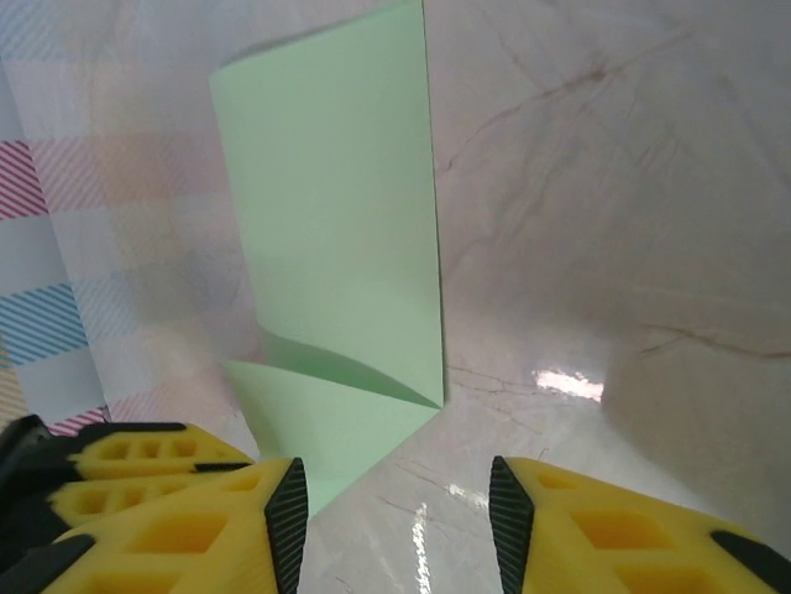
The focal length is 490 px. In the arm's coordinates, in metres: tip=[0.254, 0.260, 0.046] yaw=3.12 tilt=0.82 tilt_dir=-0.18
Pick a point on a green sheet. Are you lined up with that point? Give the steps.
Green sheet: pixel (323, 114)
Spot straight below the gripper: (509, 408)
Error right in the image ≈ -0.066 m
Error up in the image ≈ 0.068 m
Image right, in the arm's axes = (cos(yaw), sin(yaw)) = (cos(3.12), sin(3.12)) = (-1.000, 0.022)
Image up, in the arm's axes = (-sin(yaw), cos(yaw)) = (-0.022, -1.000)
Move = error right × image right + error up × image up = -0.066 × (-1.000, 0.022) + 0.068 × (-0.022, -1.000) = (0.065, -0.069) m
Target = tip + move = (0.254, 0.260) + (0.065, -0.069) = (0.319, 0.191) m
Length of the move = √(0.065² + (-0.069)²) = 0.095 m
Lined up (within 0.02 m)? 0.095 ≥ 0.02, so no
